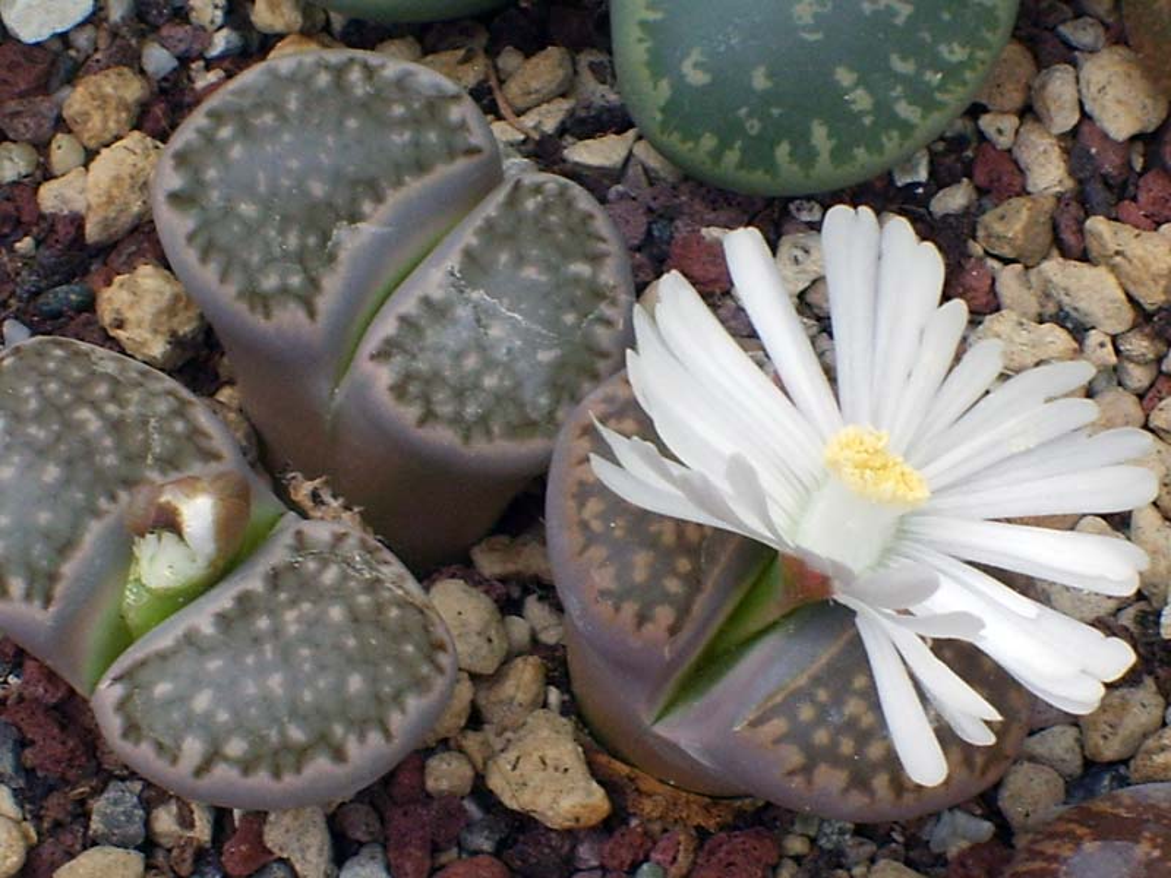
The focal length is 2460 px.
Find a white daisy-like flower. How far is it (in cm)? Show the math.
Location: (890, 474)
Opposite edges: (666, 277), (1123, 672)
Size in pixels = sqrt((1123 - 666)**2 + (672 - 277)**2) = 604 px
True size ~ 3.0 cm
Distance from the camera = focal length * true size / size in pixels = 2460 * 3.0 / 604 = 12.2 cm
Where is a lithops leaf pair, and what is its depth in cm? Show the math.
Location: (391, 289)
Opposite edges: (237, 78), (532, 473)
Size in pixels = sqrt((532 - 237)**2 + (473 - 78)**2) = 493 px
True size ~ 2.8 cm
Distance from the camera = focal length * true size / size in pixels = 2460 * 2.8 / 493 = 14.0 cm
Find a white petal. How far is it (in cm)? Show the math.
Location: (1051, 493)
Opposite edges: (922, 508), (1157, 485)
Size in pixels = sqrt((1157 - 922)**2 + (508 - 485)**2) = 236 px
True size ~ 1.2 cm
Distance from the camera = focal length * true size / size in pixels = 2460 * 1.2 / 236 = 12.5 cm
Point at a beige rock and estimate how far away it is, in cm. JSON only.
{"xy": [548, 776], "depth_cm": 14.4}
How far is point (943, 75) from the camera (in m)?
0.151
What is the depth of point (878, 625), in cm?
11.9
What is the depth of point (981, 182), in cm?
16.6
